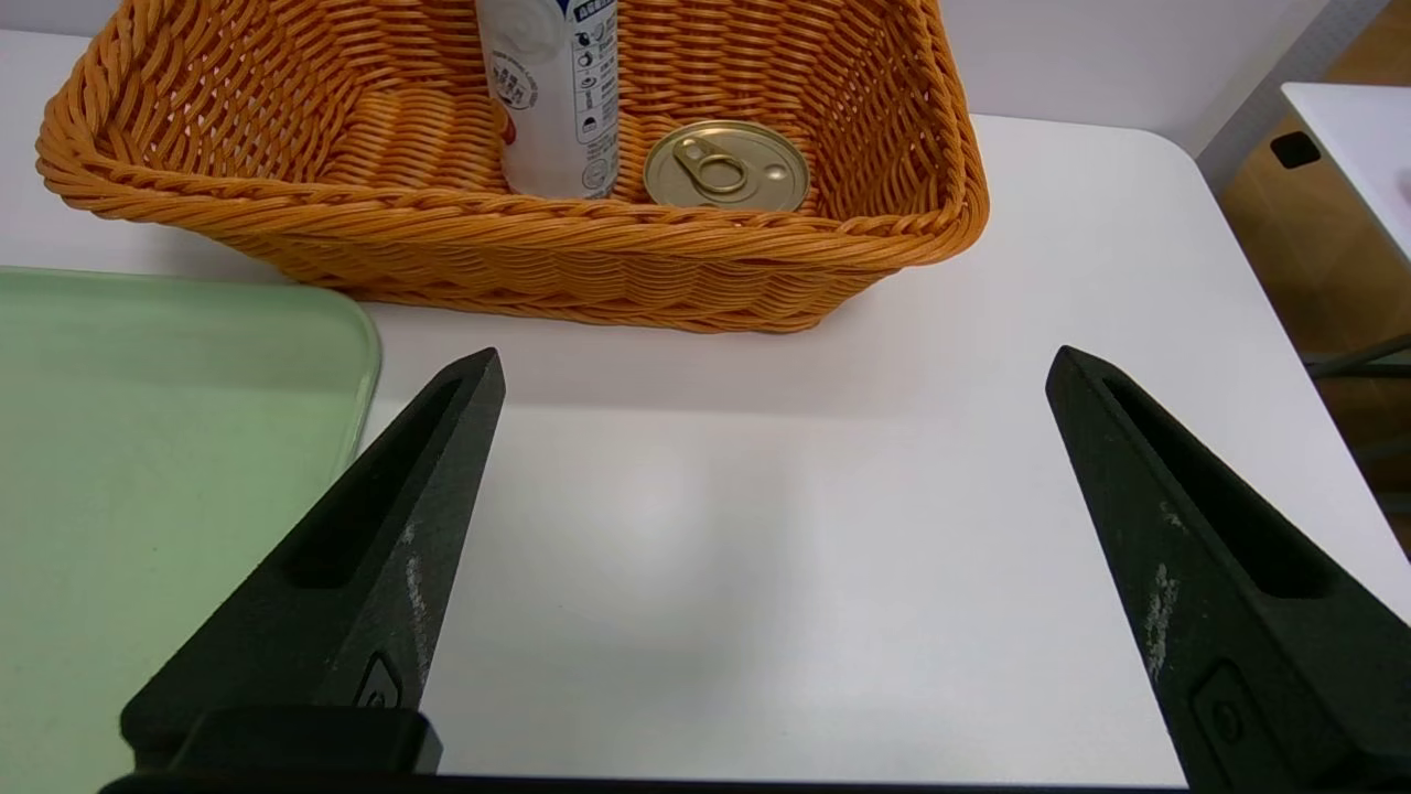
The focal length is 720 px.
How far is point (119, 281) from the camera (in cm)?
28.5
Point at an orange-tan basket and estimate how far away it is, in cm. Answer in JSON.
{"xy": [271, 125], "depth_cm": 29.7}
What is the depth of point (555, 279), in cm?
27.6
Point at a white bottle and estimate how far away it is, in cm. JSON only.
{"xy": [546, 36], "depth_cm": 24.4}
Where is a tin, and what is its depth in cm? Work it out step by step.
Position in the image: (728, 167)
Edges: (646, 160), (808, 168)
Apparent size = √((808 - 646)² + (168 - 160)²) = 162 px
Real size ≈ 6.7 cm
Depth = focal length × real size / apparent size = 720 × 6.7 / 162 = 29.8 cm
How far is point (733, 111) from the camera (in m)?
0.366
